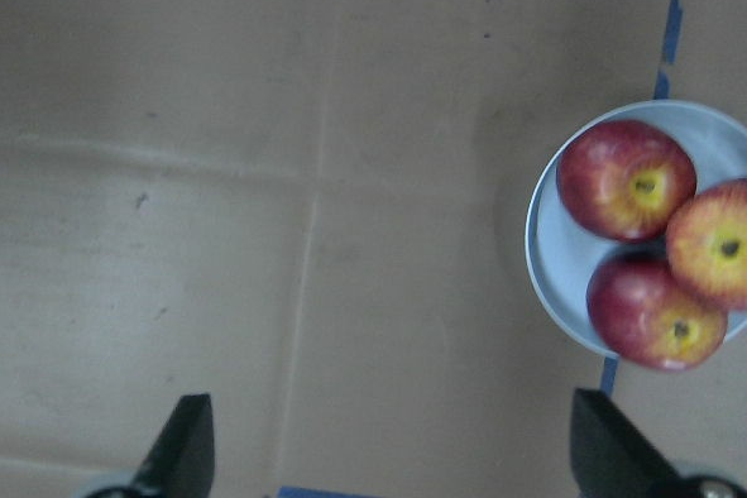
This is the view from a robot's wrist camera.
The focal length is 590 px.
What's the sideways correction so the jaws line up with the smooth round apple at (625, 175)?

About 15.0 cm to the right.

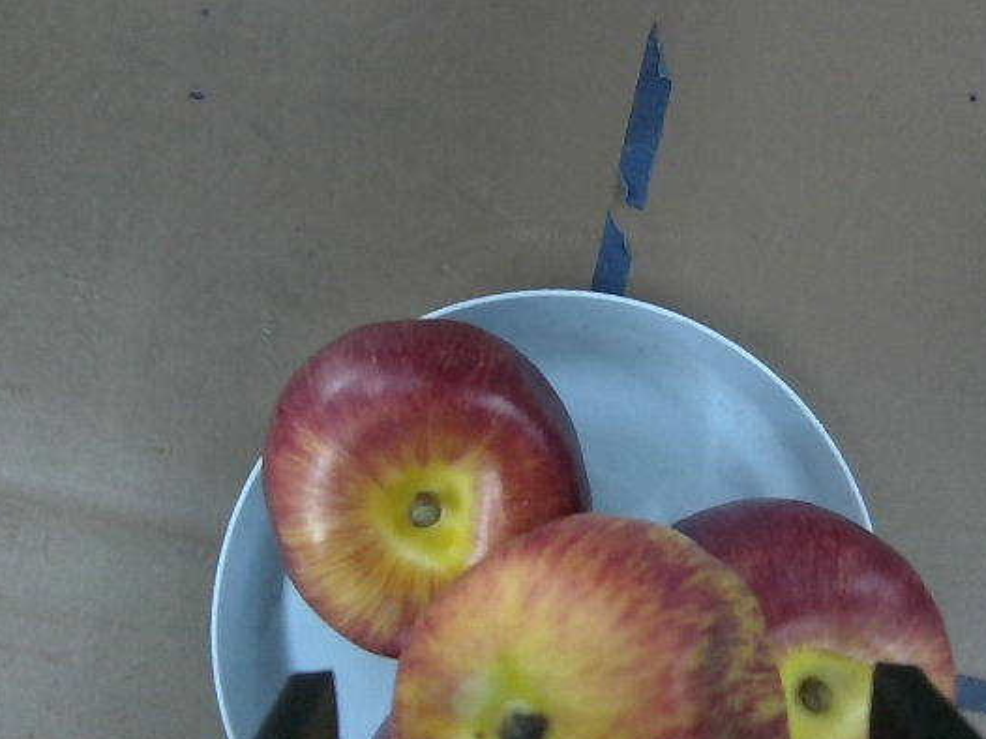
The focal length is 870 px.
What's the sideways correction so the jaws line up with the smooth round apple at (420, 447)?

About 3.6 cm to the left.

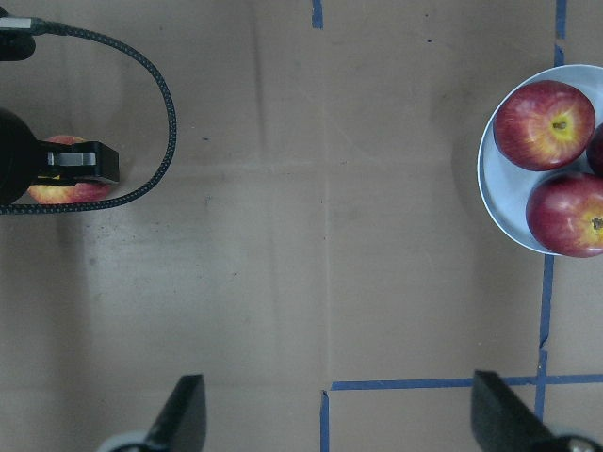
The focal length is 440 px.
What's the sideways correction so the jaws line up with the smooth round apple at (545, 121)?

About 18.8 cm to the right.

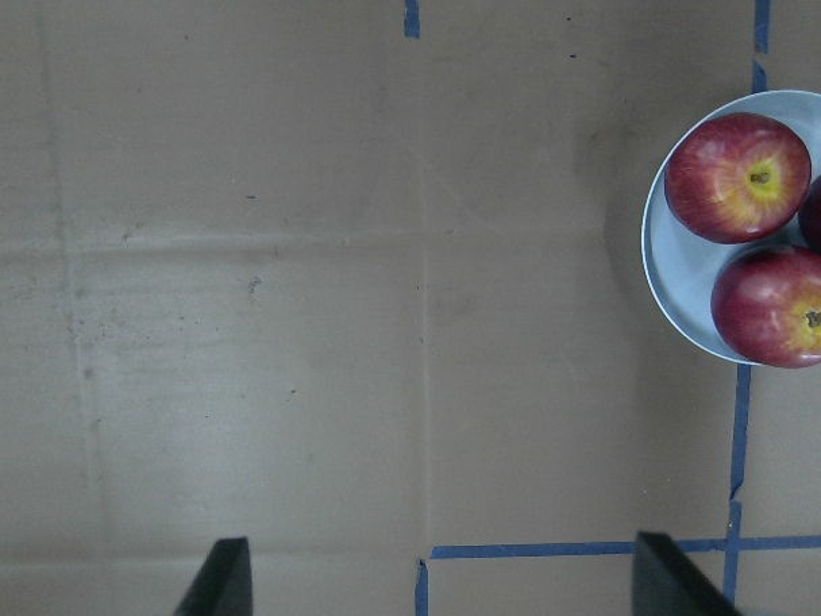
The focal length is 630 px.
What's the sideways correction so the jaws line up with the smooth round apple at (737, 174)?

About 18.7 cm to the right.

